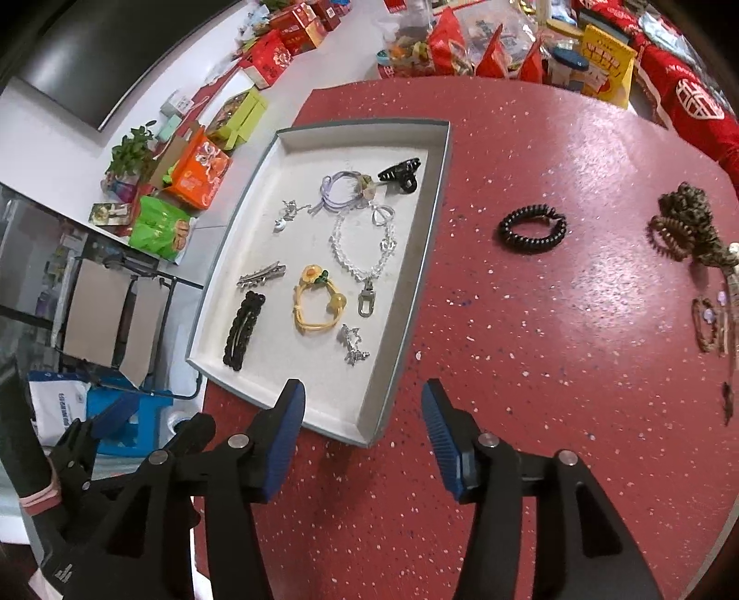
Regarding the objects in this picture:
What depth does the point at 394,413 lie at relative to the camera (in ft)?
0.695

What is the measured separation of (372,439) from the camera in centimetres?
17.9

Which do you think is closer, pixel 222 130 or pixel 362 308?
pixel 362 308

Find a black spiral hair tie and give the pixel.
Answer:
[532, 227]

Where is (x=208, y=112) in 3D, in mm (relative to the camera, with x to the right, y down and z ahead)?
(-903, -1190, 1170)

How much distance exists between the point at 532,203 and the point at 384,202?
140mm

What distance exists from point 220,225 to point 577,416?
140.2cm

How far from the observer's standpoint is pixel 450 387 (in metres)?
0.203

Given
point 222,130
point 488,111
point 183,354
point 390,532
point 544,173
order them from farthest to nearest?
point 222,130
point 183,354
point 488,111
point 544,173
point 390,532

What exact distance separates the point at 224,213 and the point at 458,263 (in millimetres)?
1290

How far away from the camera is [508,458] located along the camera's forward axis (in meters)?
0.066

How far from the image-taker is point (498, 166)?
8.95 inches

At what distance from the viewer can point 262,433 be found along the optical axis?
8.1cm

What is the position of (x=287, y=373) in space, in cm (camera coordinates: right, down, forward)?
(-6.7, 5.2, 24.6)

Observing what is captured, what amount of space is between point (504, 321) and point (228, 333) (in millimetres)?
264

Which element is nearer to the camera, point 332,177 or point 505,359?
point 505,359

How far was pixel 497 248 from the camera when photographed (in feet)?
0.699

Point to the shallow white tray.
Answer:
(396, 351)

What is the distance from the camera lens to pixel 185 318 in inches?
44.18
